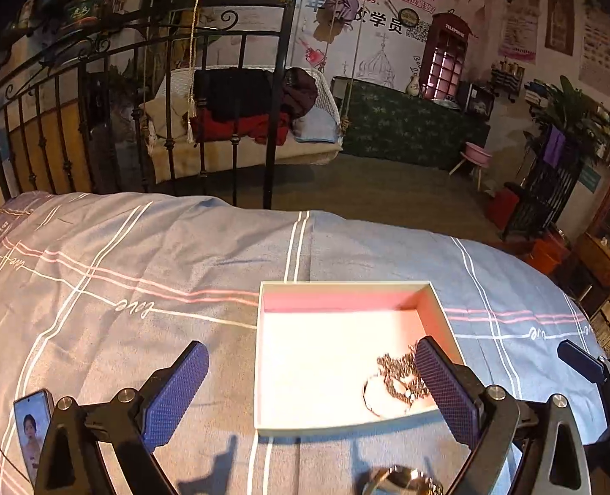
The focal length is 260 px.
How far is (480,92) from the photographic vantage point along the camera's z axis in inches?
84.02

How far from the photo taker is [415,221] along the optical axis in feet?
5.14

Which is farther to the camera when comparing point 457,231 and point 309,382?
point 457,231

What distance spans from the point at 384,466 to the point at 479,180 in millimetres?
3049

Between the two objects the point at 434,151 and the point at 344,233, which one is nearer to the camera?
the point at 344,233

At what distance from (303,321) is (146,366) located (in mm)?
186

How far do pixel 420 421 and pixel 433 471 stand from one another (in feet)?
0.19

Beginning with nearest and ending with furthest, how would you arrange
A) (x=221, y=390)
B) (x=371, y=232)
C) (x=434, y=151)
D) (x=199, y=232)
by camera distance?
(x=221, y=390) < (x=199, y=232) < (x=371, y=232) < (x=434, y=151)

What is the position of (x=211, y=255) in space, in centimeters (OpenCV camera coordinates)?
(-13.7, 1.0, 36.4)

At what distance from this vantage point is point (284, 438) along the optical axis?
0.19 meters

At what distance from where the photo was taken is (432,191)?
2.01 m

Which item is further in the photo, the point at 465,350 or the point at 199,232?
the point at 199,232

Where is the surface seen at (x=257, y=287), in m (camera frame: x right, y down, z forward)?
(-0.062, 0.051, 0.329)

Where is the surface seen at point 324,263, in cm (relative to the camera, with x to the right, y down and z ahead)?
(2.8, 2.2, 37.2)

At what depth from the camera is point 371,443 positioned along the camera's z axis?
18.2 centimetres

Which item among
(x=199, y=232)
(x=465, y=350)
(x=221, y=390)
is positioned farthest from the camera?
(x=199, y=232)

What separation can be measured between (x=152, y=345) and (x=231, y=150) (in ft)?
3.93

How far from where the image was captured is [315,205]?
5.082ft

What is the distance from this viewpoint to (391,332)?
28.4cm

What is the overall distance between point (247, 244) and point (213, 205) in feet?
0.50

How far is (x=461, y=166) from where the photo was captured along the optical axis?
8.236ft

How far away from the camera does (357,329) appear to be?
0.29 m

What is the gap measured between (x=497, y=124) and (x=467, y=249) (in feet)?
10.14
